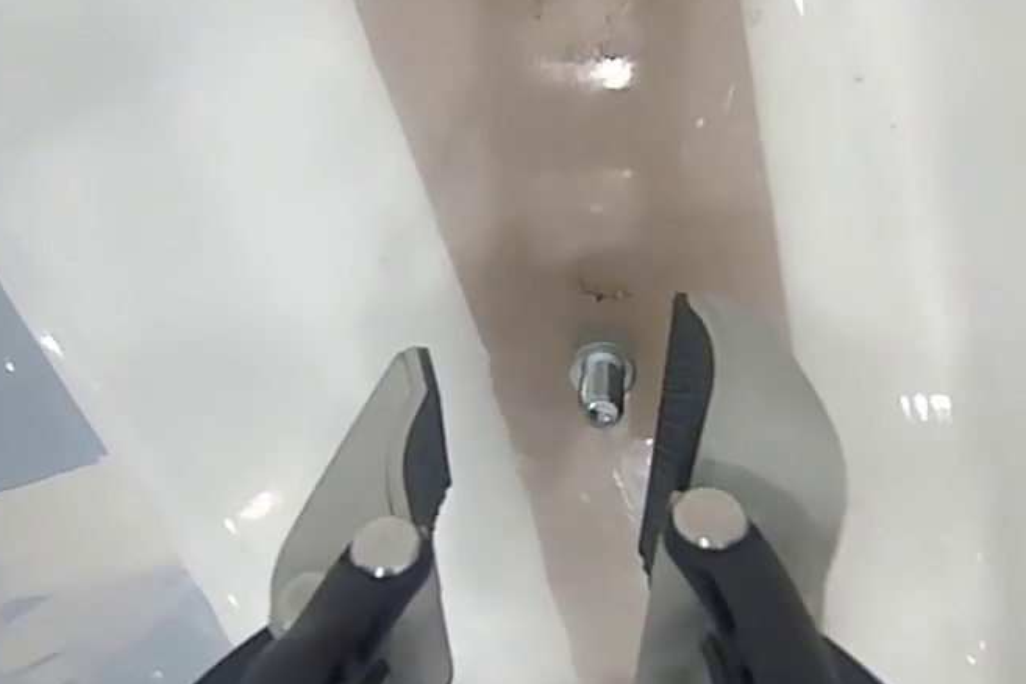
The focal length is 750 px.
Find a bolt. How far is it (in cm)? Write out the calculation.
Position in the image: (598, 388)
Edge pixels: (602, 341), (602, 427)
Apparent size = 427 - 341 = 86 px
Actual size ≈ 1.7 cm
Distance = focal length × actual size / apparent size = 750 × 1.7 / 86 = 14.8 cm
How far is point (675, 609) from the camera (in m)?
0.084
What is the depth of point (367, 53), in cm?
12.5
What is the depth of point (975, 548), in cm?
16.0
